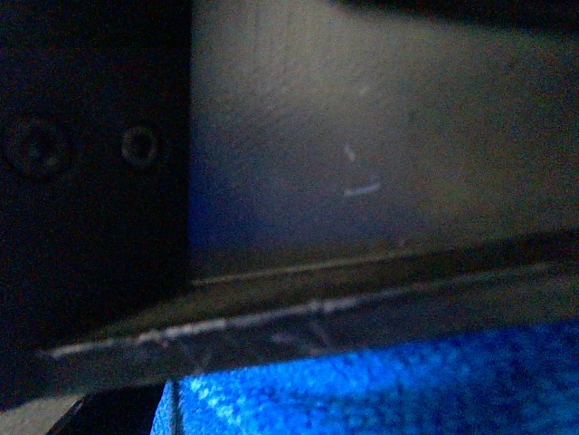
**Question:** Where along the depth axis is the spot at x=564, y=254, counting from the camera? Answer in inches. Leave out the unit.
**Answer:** 1.8

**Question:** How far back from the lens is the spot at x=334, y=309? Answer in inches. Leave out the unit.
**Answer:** 1.8

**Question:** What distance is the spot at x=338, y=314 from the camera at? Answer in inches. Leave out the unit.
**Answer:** 1.8

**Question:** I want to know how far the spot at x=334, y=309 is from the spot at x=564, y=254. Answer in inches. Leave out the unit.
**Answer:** 1.2

